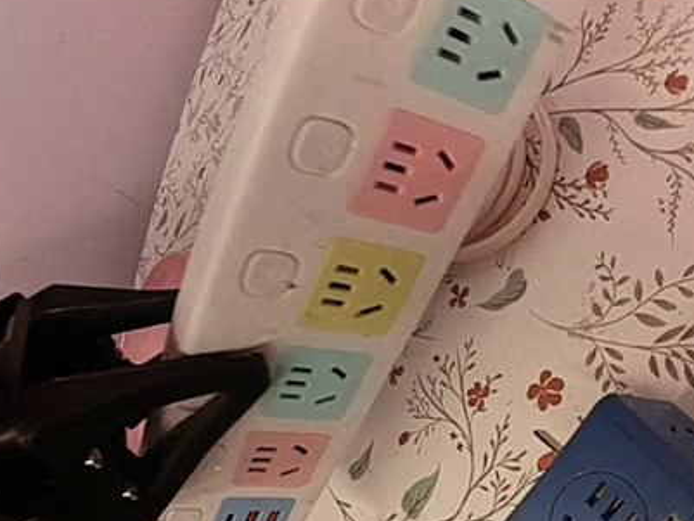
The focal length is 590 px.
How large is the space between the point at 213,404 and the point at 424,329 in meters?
0.134

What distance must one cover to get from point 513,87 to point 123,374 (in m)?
0.145

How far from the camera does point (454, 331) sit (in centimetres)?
27.6

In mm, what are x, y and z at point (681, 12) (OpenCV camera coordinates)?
(144, -110, 214)

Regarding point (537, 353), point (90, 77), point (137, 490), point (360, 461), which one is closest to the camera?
point (137, 490)

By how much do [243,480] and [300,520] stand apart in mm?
46

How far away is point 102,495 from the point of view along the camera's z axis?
174 mm

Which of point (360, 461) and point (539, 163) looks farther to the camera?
point (360, 461)

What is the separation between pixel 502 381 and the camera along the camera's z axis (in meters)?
0.247

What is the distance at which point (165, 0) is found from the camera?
73.4 centimetres

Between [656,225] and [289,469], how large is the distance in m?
0.174

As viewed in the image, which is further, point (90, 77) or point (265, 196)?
point (90, 77)

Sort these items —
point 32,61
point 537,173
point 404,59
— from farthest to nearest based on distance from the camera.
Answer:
point 32,61
point 537,173
point 404,59

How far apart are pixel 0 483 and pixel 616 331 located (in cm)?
22.4

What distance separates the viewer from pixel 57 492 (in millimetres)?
165

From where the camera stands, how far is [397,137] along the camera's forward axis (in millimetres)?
161

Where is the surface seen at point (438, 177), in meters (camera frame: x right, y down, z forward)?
(0.027, -0.025, 0.171)

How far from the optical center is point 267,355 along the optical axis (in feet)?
0.622

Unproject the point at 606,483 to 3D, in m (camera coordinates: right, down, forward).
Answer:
(0.069, 0.060, 0.141)

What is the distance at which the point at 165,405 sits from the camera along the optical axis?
0.175m

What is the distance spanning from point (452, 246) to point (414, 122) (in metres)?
0.047

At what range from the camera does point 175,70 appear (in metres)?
0.756

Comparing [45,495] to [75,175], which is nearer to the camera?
[45,495]
